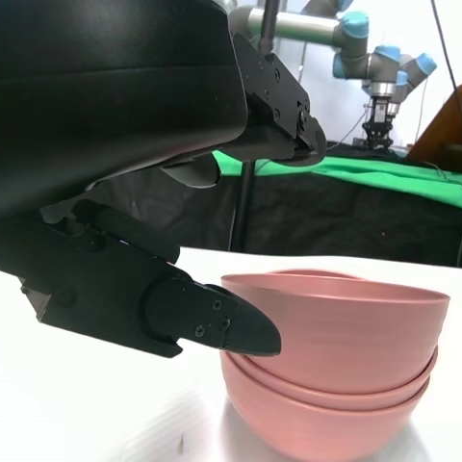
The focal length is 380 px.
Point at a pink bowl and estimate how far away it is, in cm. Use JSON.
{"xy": [310, 433], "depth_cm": 16.8}
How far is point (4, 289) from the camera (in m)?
0.34
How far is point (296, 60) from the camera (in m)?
1.73
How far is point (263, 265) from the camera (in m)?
0.49
